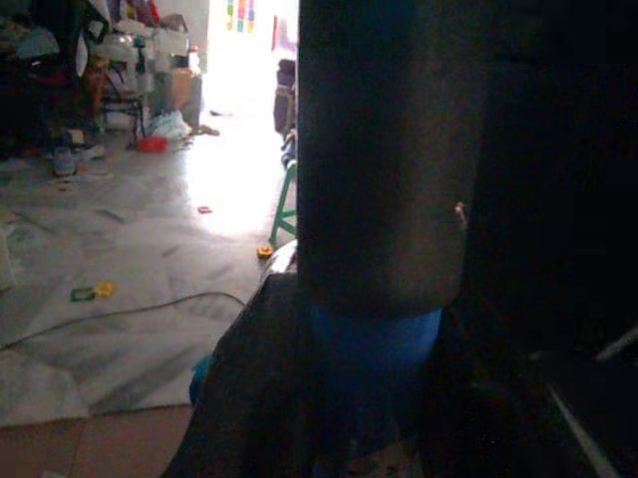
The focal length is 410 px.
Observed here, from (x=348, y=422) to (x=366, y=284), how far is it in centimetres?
2.6

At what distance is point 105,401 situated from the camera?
1.002m

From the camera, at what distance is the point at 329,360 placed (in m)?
0.065

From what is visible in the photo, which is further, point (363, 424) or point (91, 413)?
point (91, 413)

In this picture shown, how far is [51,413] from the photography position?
3.131ft

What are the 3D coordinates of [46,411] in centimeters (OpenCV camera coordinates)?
(-64.7, 42.1, 95.5)

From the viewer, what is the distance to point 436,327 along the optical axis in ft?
0.212

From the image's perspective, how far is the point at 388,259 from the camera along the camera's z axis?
0.185 feet

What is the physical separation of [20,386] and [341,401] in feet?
4.092

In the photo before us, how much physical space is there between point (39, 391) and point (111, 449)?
0.862ft

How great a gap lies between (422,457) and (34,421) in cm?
116.5

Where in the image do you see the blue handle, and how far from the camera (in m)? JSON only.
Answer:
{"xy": [374, 338], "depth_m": 0.061}

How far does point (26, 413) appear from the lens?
0.945m

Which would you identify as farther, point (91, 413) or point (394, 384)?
point (91, 413)

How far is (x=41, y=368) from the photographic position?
105.8 centimetres

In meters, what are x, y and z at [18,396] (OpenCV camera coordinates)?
(-0.730, 0.395, 0.979)

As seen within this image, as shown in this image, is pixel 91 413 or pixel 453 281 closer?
pixel 453 281

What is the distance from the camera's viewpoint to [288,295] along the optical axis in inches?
2.77
